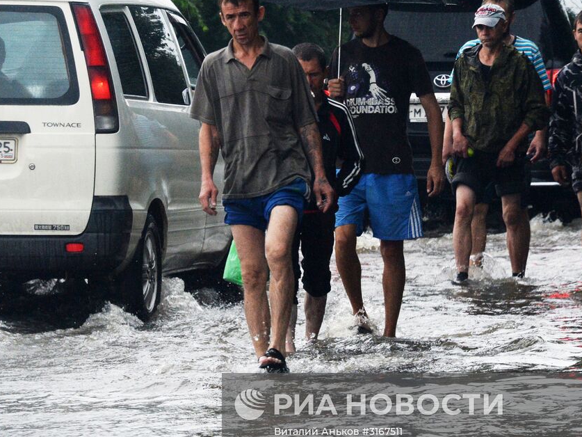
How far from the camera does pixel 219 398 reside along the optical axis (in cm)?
1249

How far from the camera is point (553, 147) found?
19.7 meters

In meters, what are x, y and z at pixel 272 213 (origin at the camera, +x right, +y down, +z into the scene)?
(-0.08, -0.02, 13.92)

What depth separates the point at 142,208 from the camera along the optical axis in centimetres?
1663

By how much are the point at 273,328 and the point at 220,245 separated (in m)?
6.71

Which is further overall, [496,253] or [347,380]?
[496,253]

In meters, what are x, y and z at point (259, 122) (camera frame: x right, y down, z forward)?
(-0.14, -0.42, 13.94)

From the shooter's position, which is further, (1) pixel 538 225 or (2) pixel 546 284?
(1) pixel 538 225

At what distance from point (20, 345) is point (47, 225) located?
64 cm

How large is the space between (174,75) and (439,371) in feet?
18.2

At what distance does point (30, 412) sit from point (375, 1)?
467cm

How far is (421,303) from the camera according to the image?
18.9 m

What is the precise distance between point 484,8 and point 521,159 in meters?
1.03

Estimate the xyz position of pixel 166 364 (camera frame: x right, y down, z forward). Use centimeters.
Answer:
(-56, 66, 1414)

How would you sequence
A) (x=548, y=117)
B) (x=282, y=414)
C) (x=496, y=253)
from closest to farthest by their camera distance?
(x=282, y=414) → (x=548, y=117) → (x=496, y=253)

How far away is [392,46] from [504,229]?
1348 cm

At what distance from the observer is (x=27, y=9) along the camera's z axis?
53.5ft

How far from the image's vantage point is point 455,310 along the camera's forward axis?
18.0m

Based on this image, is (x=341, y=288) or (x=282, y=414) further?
(x=341, y=288)

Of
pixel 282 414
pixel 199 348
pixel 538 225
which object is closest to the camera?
pixel 282 414

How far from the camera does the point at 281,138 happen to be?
13994mm

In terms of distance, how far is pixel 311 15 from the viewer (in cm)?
5285

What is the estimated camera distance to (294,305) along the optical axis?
1483 centimetres
